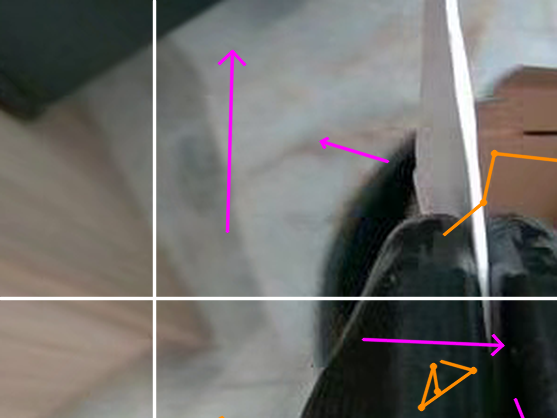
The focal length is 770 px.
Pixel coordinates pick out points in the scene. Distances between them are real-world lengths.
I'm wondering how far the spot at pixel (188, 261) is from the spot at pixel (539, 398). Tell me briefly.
They're about 754 mm apart.

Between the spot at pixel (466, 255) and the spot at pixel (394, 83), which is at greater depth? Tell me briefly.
That would be the spot at pixel (394, 83).

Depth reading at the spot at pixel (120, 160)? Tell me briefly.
The spot at pixel (120, 160) sits about 852 mm away.

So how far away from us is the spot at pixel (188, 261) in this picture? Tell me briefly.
Maybe 804 mm.

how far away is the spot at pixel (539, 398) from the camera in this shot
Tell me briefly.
59 mm, roughly.

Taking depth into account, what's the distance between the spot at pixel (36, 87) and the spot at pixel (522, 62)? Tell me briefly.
I get 478 mm.

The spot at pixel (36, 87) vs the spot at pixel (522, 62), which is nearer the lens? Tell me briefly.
It's the spot at pixel (36, 87).

